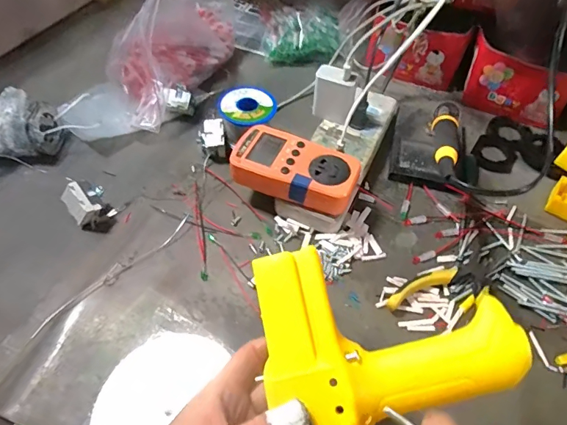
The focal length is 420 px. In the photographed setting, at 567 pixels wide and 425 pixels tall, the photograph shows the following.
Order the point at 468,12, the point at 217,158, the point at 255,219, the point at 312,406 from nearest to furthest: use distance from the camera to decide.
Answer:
the point at 312,406
the point at 255,219
the point at 217,158
the point at 468,12

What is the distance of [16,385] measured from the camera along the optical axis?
1.150ft

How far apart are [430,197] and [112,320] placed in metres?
0.362

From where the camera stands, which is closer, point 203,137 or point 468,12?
point 203,137

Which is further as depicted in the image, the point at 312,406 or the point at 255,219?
the point at 255,219

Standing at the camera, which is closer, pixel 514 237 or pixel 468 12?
pixel 514 237

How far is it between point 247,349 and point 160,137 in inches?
13.73

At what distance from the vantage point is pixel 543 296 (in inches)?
16.14

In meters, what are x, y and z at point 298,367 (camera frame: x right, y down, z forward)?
(0.009, 0.090, 0.239)

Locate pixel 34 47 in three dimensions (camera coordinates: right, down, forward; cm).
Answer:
(-36.4, -24.3, 64.9)

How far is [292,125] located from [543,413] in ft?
1.380

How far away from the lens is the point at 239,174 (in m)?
0.427

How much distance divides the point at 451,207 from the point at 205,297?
29.3cm

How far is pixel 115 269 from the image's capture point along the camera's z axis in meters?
0.419

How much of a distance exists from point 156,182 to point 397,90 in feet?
1.192

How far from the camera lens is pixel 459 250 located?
44.1cm

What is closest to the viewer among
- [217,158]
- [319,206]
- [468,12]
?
[319,206]

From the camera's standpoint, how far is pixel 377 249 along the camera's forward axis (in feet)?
1.449

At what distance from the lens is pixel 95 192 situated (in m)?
0.448

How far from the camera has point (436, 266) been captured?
0.430 metres

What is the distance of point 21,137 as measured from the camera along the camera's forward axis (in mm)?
477

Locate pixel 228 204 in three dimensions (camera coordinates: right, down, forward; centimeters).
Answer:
(-5.9, -0.8, 46.7)

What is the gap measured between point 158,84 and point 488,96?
0.436 metres
